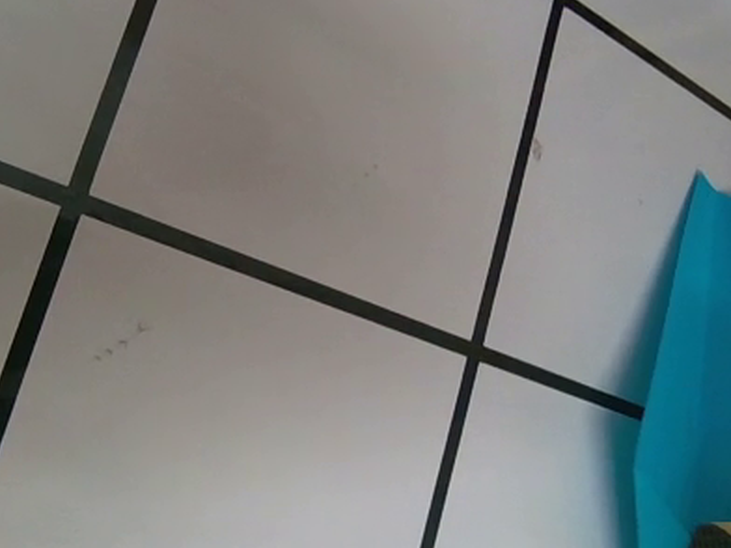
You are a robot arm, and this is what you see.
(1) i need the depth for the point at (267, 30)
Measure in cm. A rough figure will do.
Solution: 16 cm
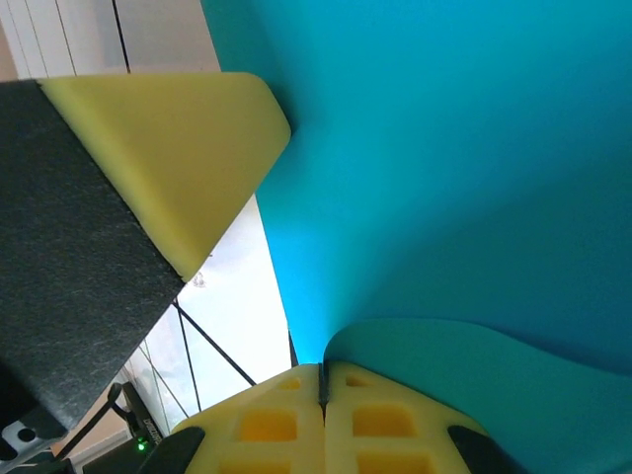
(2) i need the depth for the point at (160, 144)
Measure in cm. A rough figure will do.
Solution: 6 cm
